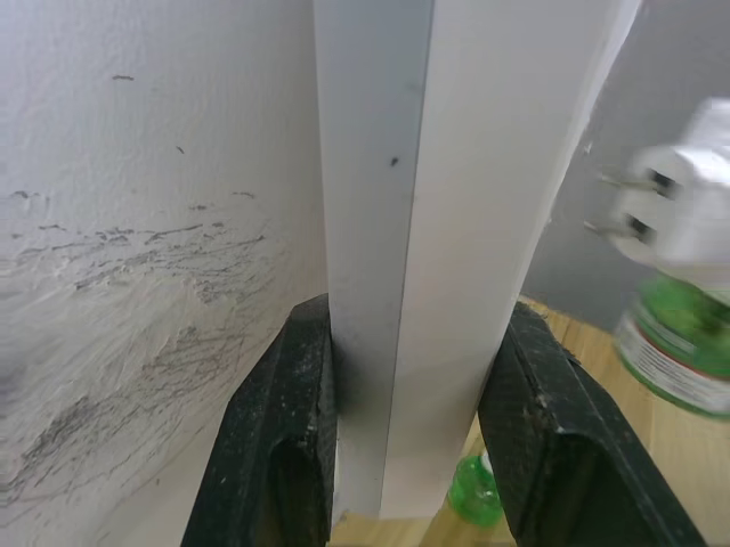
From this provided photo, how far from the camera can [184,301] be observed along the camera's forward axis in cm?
11.3

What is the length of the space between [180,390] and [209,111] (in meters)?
0.077

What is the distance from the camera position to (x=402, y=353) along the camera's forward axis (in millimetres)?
71

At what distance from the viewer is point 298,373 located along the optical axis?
6.7 centimetres

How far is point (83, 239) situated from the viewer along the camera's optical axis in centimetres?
8.5

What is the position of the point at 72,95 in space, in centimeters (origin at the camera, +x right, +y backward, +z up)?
(-4.8, -7.4, 2.8)

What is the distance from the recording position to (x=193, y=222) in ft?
0.345

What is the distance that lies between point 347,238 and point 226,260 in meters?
0.067

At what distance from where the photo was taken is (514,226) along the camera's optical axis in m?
0.059

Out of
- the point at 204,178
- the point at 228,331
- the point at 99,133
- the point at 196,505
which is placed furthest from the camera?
the point at 228,331

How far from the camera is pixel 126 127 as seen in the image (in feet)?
0.274

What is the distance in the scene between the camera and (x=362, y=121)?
0.178 feet

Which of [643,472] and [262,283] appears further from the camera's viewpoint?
[262,283]

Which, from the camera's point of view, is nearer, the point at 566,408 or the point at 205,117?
the point at 566,408

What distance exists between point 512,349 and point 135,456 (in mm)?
106

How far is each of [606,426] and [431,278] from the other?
0.031m

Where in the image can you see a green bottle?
[676,343]

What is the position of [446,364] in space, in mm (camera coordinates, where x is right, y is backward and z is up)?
(13, -72, -16)
